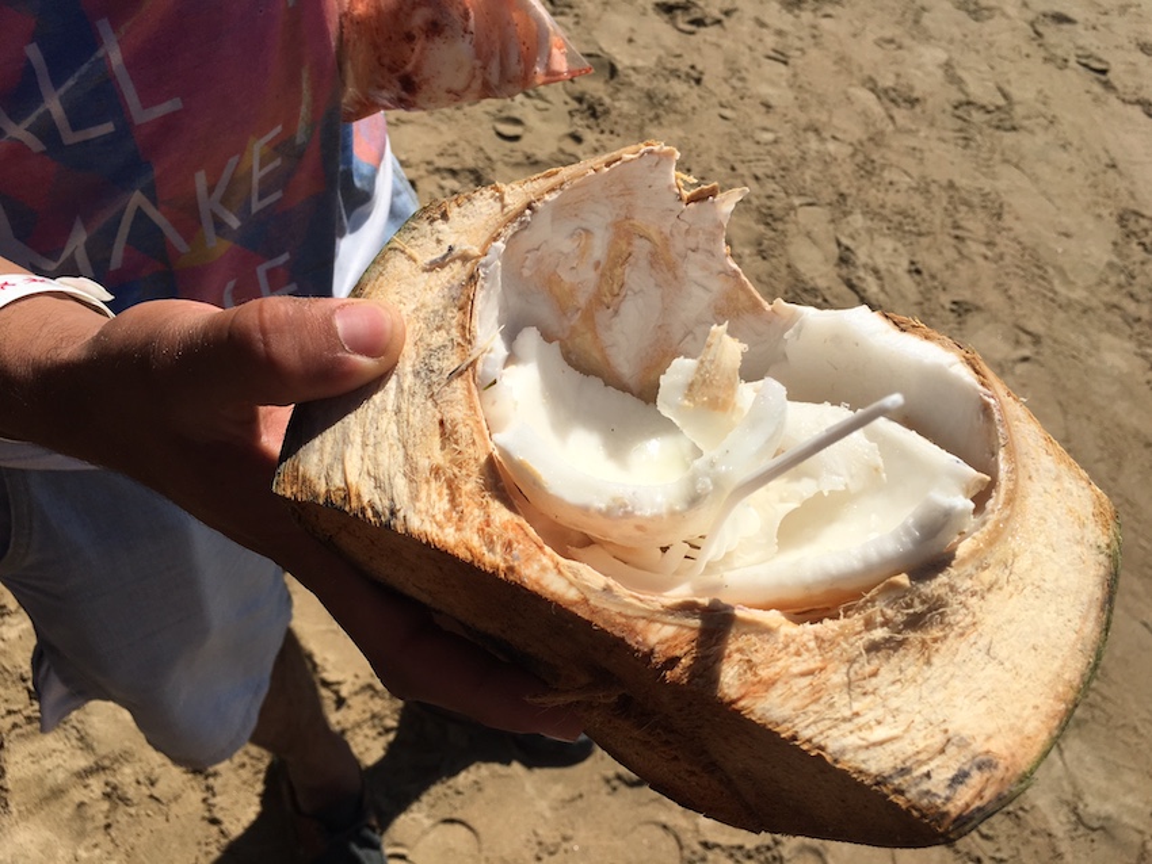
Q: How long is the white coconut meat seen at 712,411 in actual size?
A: About 13.6 cm
